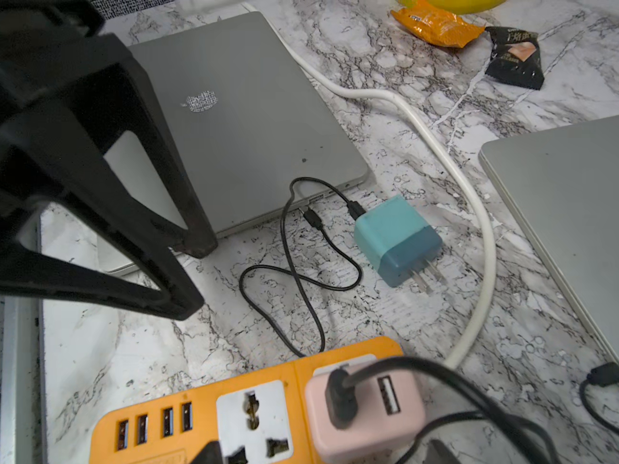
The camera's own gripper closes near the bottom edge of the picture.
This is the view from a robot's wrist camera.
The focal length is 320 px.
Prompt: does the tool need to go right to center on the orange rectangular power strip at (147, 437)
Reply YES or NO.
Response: NO

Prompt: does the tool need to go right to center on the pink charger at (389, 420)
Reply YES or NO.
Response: YES

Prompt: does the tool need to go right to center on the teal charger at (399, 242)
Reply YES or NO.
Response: YES

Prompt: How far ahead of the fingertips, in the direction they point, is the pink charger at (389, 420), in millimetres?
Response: 17

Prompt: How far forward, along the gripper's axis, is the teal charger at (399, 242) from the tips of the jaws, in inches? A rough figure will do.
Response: 5

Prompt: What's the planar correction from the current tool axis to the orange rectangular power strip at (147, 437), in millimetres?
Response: 87 to the left, 45 down

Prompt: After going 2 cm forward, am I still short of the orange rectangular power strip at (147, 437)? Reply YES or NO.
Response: YES

